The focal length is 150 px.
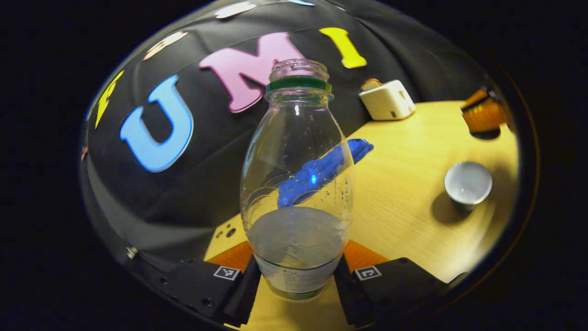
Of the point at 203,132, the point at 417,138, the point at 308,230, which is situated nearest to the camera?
the point at 308,230

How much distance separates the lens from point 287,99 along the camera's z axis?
0.065 m

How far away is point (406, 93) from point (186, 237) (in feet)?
3.453

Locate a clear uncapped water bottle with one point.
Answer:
(296, 184)

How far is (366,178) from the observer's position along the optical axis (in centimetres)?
30.9

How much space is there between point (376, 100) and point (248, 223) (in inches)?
23.35

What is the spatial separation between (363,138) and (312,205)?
1.673 ft

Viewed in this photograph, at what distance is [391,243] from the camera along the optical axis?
150 mm

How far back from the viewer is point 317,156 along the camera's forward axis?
0.062 meters

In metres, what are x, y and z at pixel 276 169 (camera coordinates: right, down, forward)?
(-0.007, 0.001, 0.063)

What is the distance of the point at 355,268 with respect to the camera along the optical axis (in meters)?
0.064

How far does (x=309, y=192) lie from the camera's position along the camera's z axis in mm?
62

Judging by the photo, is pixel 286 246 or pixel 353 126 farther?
pixel 353 126

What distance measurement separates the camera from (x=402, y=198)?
0.667 feet

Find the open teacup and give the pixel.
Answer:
(467, 184)

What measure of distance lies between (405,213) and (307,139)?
0.754ft

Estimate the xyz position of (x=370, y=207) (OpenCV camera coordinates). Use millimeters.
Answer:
(141, 83, 237)

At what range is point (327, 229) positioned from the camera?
66mm

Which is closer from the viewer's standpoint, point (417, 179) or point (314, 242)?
point (314, 242)
